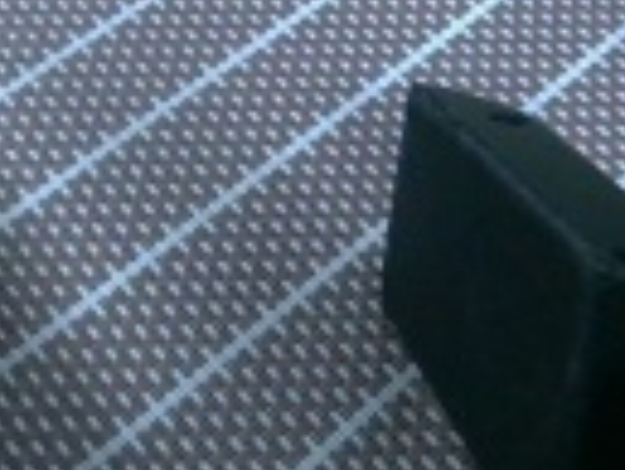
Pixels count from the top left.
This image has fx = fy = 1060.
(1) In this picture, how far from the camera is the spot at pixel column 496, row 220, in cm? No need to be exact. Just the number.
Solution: 8
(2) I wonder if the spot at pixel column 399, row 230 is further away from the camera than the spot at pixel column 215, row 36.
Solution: No
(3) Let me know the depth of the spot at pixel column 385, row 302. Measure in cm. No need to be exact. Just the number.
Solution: 11
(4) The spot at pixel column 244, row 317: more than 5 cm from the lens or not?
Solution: Yes
